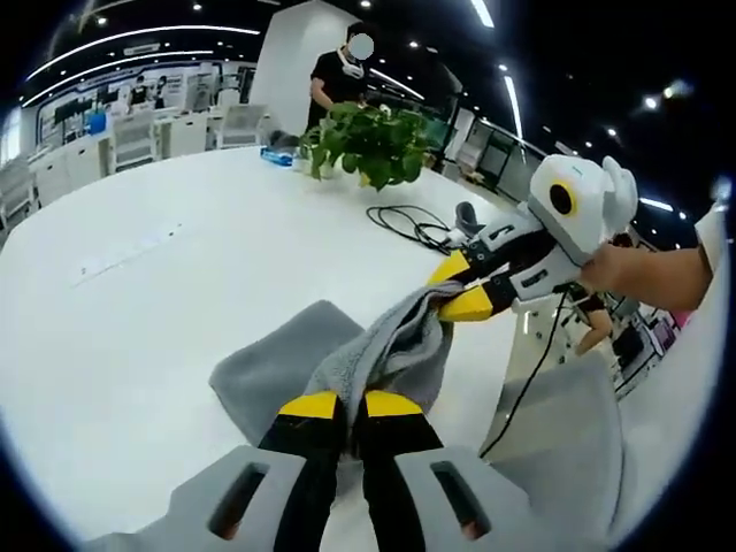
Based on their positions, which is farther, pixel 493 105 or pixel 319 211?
pixel 493 105

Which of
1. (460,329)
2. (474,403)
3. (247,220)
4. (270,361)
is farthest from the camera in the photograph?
(247,220)

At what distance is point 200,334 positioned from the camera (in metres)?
0.244

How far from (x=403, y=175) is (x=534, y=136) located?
596.6cm

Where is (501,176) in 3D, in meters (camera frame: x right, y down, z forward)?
(3.586, -2.611, 4.959)

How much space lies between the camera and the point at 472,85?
147.20 inches

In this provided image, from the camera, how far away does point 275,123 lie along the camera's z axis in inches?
89.23

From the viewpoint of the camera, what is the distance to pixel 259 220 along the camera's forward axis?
46.4 centimetres

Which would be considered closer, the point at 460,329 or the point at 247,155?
the point at 460,329

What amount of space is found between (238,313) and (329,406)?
24.8 centimetres

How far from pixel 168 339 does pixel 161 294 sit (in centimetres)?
8.0

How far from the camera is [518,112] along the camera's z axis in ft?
11.781

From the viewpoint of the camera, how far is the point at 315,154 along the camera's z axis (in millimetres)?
607

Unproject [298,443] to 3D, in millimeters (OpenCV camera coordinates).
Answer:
(-19, 51, 62)

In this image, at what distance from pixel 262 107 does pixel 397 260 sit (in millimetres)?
2685

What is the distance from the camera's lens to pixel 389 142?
0.553 m

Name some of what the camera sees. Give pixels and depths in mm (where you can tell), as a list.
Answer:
- black cable (408, 224)
- potted plant (368, 140): 565 mm
- grey towel (345, 362): 115 mm
- white table (150, 265): 285 mm

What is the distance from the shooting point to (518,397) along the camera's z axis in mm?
301
